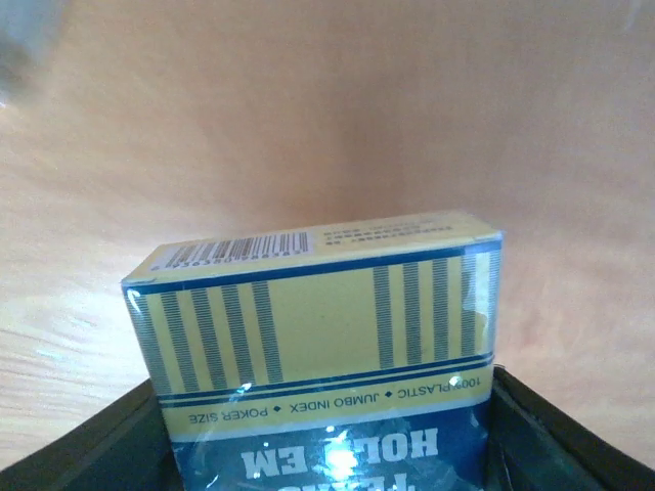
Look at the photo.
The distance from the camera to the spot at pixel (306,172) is 5 inches.
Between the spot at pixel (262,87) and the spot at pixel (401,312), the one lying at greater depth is the spot at pixel (262,87).
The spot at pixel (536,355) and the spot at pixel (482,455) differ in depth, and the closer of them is the spot at pixel (482,455).
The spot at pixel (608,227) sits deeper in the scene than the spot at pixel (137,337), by 3 inches.
